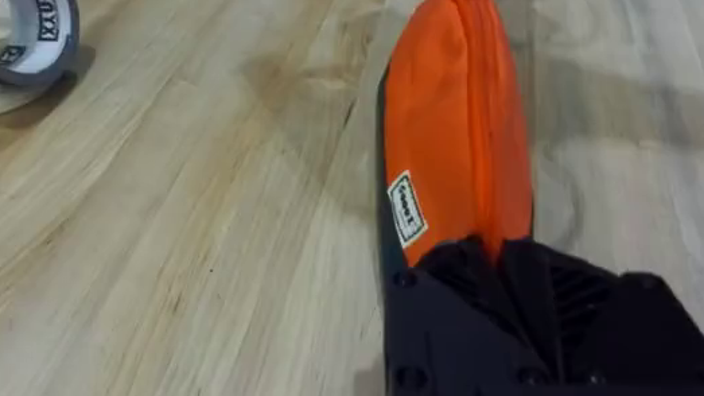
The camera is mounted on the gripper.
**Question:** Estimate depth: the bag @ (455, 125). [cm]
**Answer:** 23.4 cm from the camera.

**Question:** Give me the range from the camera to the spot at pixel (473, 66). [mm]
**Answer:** 245 mm from the camera.

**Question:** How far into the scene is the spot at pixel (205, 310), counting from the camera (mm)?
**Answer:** I'd estimate 259 mm.

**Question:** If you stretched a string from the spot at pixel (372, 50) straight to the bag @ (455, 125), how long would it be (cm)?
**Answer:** Best guess: 19.5 cm.

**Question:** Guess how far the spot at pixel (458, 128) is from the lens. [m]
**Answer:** I'd say 0.232 m.

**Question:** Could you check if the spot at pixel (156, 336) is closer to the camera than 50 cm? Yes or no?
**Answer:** yes

